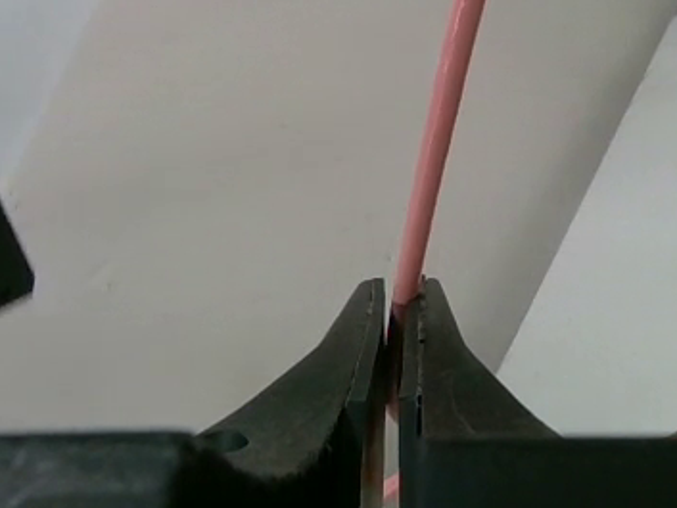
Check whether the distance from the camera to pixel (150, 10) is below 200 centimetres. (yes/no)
Yes.

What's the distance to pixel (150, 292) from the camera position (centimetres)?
About 78.4 centimetres.

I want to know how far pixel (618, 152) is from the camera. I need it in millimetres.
The depth is 800 millimetres.

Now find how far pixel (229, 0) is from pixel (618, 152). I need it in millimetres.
roughly 441 millimetres

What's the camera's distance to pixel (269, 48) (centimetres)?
76.7 centimetres, roughly.

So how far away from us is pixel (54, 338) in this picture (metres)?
Approximately 0.770 metres.

